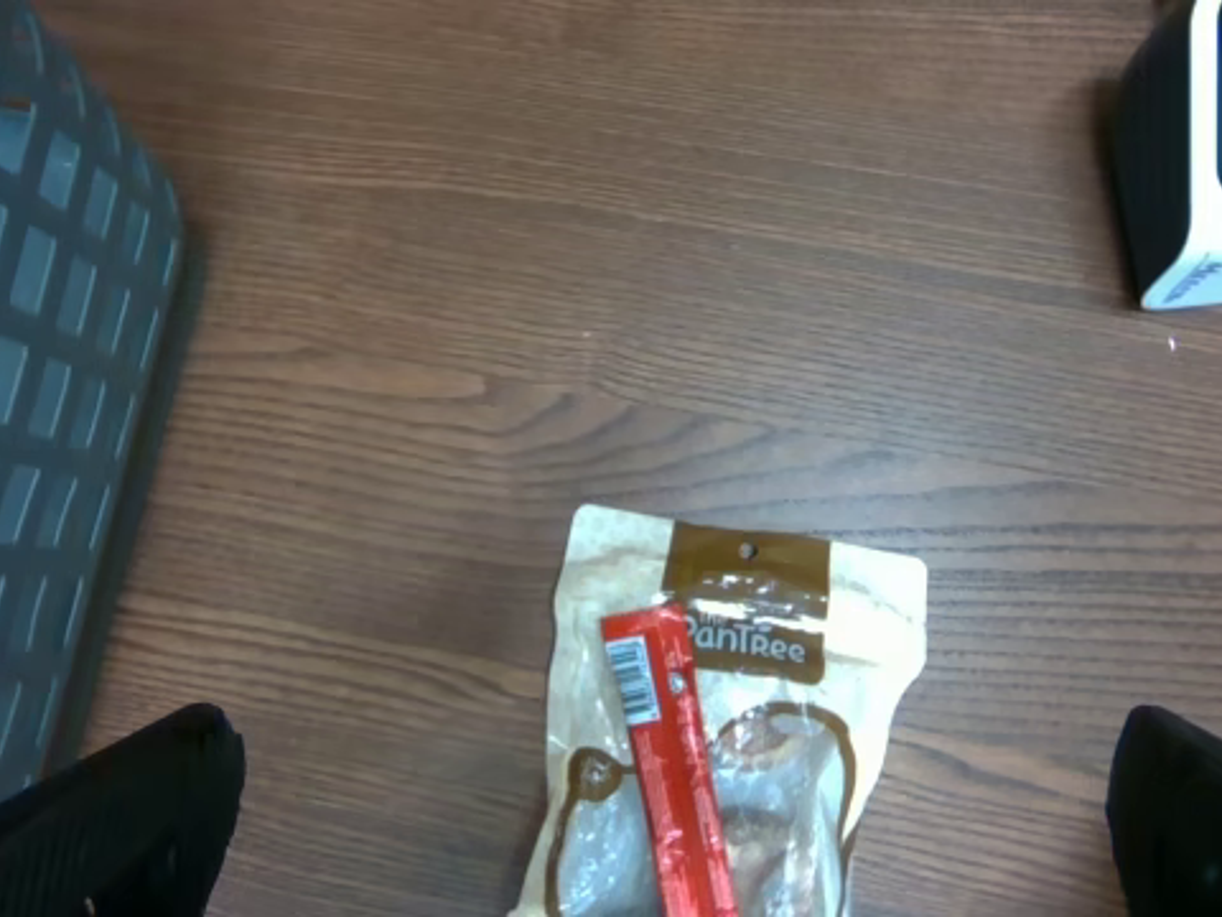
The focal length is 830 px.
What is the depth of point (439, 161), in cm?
39.8
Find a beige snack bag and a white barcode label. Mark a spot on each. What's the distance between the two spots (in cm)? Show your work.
Beige snack bag: pixel (805, 607), depth ≈ 34.6 cm
White barcode label: pixel (625, 650), depth ≈ 32.7 cm
Offset in the image plane ≈ 7.6 cm
Depth offset = 34.6 - 32.7 = 1.9 cm
Straight-line distance = √(offset in the image plane² + depth offset²) = √(7.6² + 1.9²) = 7.8 cm
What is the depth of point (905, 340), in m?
0.38
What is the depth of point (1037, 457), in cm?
37.5
